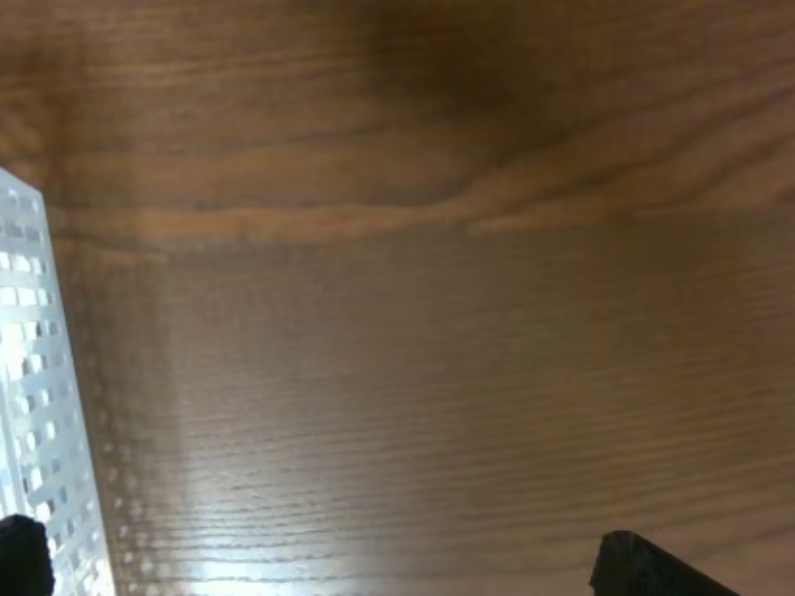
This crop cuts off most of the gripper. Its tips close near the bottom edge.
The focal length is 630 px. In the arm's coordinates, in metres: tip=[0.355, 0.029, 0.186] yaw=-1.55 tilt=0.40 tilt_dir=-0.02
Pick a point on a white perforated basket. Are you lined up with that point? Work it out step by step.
White perforated basket: pixel (35, 348)
Going straight down, the gripper lands at: (312, 407)
Gap right in the picture ≈ -0.109 m
Gap up in the picture ≈ 0.029 m
Picture right, in the arm's axes = (cos(yaw), sin(yaw)) = (cos(-1.55), sin(-1.55)) = (0.021, -1.000)
Picture up, in the arm's axes = (-sin(yaw), cos(yaw)) = (1.000, 0.021)
Move = gap right × picture right + gap up × picture up = -0.109 × (0.021, -1.000) + 0.029 × (1.000, 0.021) = (0.027, 0.110) m
Goal = tip + move = (0.355, 0.029) + (0.027, 0.110) = (0.382, 0.139) m
Length of the move = √(0.027² + 0.110²) = 0.113 m
Lined up (within 0.02 m)? 0.113 ≥ 0.02, so no
